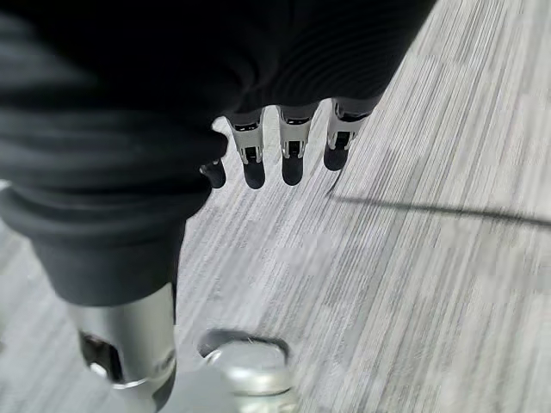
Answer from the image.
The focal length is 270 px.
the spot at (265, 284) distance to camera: 57.1 centimetres
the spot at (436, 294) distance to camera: 54.7 centimetres
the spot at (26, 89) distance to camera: 4.2 centimetres
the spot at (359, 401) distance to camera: 50.6 centimetres
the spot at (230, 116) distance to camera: 11.9 centimetres
